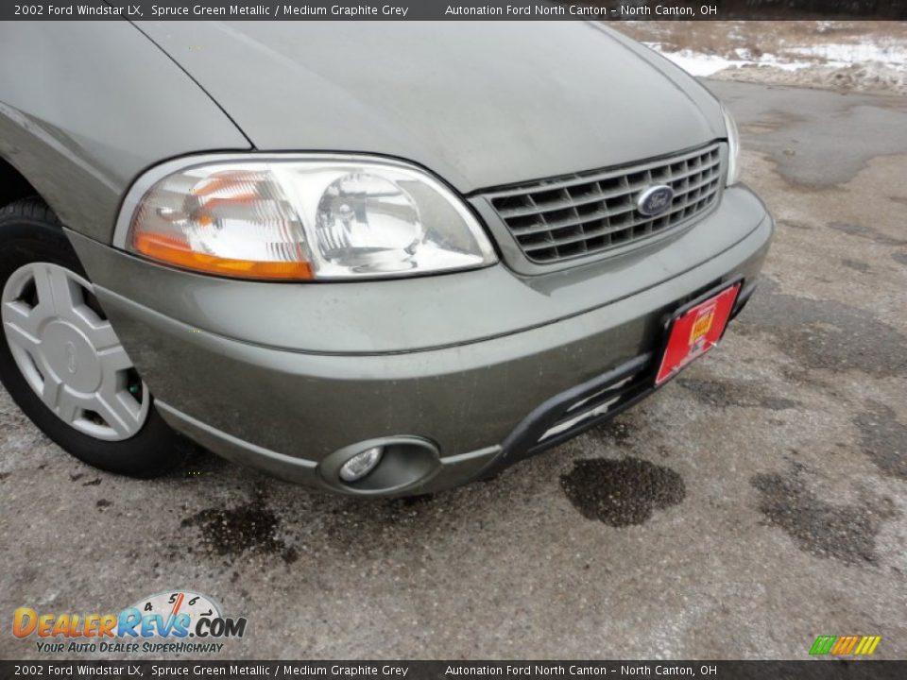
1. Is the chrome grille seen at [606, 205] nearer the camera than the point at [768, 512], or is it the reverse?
The chrome grille seen at [606, 205] is closer.
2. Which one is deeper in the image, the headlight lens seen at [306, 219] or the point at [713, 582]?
The point at [713, 582] is farther.
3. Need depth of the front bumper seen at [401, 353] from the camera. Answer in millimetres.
I'd say 1211 millimetres.
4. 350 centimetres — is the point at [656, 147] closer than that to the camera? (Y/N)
Y.
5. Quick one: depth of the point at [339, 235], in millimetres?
About 1239 millimetres from the camera.
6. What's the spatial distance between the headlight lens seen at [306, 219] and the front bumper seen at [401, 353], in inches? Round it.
Around 10 inches, point to point.
